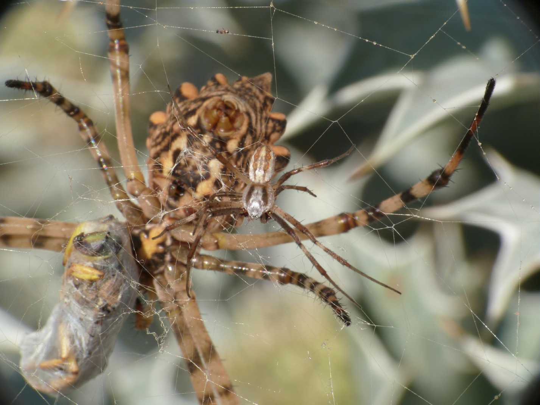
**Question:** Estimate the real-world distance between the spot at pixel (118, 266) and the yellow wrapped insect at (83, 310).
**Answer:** approx 0.5 cm

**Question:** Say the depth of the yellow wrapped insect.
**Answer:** Roughly 4.0 cm.

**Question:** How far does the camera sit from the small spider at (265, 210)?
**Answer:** Estimated at 4.0 cm.

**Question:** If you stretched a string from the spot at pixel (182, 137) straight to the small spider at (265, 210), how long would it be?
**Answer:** Roughly 1.2 cm in a straight line.

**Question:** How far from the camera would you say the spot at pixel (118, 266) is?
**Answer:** 4.1 cm, roughly.

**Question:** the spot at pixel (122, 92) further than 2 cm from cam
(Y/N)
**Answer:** Y

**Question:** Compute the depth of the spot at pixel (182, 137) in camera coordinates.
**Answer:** Maybe 4.5 cm.

